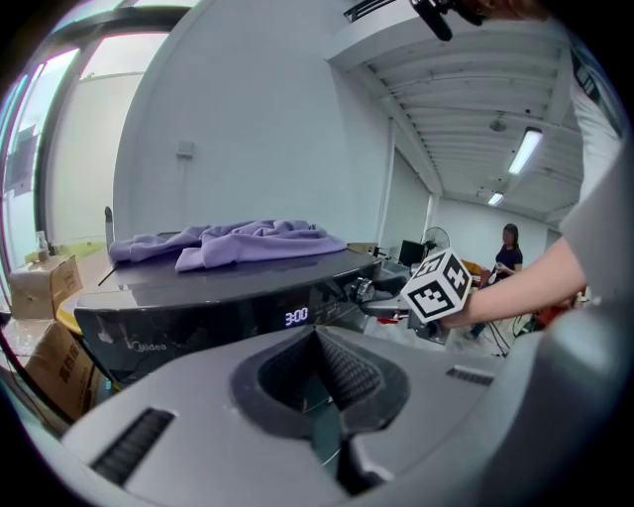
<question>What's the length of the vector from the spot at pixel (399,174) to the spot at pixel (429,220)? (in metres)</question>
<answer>2.64 meters</answer>
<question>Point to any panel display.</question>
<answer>(296,318)</answer>
